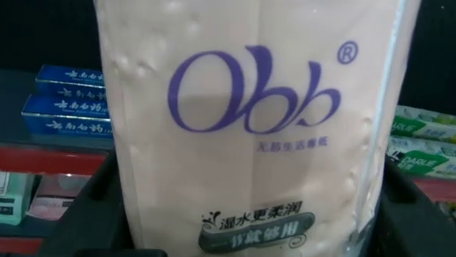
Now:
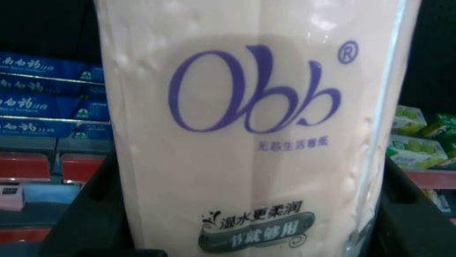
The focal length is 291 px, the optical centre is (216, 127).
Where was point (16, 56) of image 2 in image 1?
[89, 72]
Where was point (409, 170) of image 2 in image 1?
out of view
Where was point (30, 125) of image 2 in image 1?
[98, 126]
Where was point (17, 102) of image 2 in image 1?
[89, 106]
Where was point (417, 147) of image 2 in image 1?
out of view
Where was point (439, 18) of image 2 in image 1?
out of view
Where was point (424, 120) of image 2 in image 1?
out of view
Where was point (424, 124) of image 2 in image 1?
out of view
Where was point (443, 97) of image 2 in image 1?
out of view
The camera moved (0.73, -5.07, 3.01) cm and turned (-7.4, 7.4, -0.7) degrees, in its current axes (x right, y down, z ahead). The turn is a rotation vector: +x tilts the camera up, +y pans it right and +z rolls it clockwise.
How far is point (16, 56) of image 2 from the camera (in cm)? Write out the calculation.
Same point in image 1: (89, 72)
Lens distortion: small
Corrected for the turn = (89, 72) rotated by (7.4, -7.4, 0.7) degrees = (37, 24)
Disparity in y = 24 - 56 = -32 px
Pixels from centre = 24 - 127 = -103 px
Depth = (focal length * move down - pixels from centre * move ahead) / disparity = (291 * (-5.07) - (-103) * 3.01) / (-32) = (-1475.37 - (-310.03)) / (-32) = -1165.34 / (-32) = 36.4 cm
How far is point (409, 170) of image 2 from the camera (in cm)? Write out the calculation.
Same point in image 1: out of view, so can't triangulate
Depth by eye ≈ 54.0 cm
